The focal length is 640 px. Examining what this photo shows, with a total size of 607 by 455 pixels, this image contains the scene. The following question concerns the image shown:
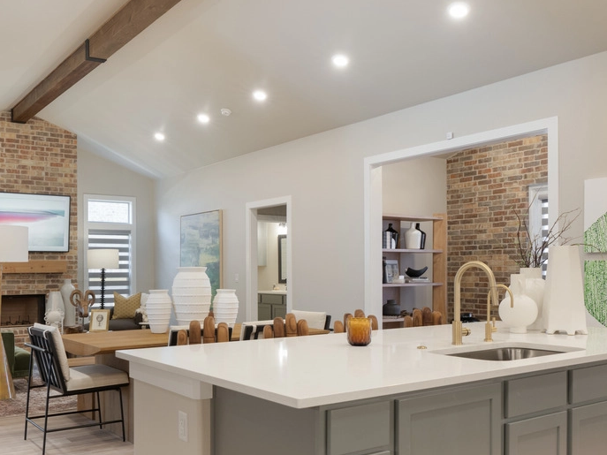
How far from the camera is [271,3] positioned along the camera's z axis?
5349 millimetres

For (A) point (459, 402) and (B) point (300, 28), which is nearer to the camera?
(A) point (459, 402)

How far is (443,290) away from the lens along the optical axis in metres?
8.30

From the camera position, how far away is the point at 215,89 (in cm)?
704

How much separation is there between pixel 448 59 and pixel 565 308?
9.19 feet

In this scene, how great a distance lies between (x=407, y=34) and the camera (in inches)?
212

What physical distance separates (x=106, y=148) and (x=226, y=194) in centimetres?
251

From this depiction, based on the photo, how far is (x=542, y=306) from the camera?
348cm

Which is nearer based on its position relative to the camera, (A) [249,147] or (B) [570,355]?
(B) [570,355]

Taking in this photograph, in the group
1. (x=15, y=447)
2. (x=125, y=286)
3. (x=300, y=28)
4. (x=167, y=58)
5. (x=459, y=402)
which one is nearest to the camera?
(x=459, y=402)

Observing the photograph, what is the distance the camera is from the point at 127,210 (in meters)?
10.6

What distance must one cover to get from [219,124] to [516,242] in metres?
3.70

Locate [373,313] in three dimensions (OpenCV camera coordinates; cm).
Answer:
(66, 87, 651)

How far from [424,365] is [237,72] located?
4829 mm

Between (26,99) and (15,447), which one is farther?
(26,99)

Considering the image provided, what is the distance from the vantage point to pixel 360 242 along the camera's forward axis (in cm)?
682

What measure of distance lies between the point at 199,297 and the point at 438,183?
5.21 metres

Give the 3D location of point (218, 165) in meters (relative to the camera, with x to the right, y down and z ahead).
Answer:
(-1.22, -0.85, 9.10)

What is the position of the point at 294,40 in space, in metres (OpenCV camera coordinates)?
(-0.12, -1.58, 5.79)

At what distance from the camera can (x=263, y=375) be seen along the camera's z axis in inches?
79.9

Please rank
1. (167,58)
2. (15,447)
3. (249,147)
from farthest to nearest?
(249,147) > (167,58) > (15,447)

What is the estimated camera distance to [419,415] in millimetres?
2022

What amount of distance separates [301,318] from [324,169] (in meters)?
2.53
